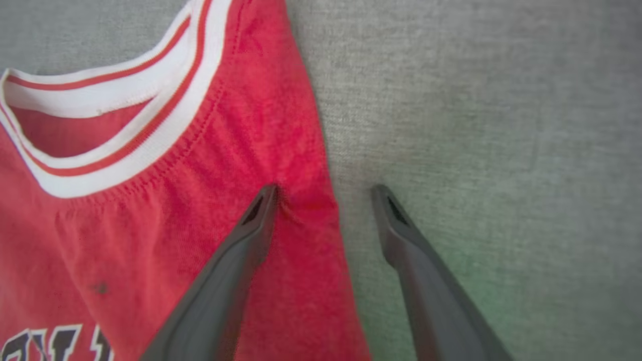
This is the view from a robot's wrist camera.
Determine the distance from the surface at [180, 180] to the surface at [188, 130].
Roughly 2.3 cm.
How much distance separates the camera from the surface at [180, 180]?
That's 10.9 cm.
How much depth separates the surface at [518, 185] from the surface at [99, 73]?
Roughly 3.7 cm.
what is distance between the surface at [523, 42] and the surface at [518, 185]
4.8 cm
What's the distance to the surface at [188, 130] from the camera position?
About 10.6 cm.
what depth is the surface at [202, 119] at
About 10.5 cm.
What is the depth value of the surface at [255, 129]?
That's 9.9 cm.
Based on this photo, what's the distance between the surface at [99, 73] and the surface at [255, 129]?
Approximately 9.2 cm.
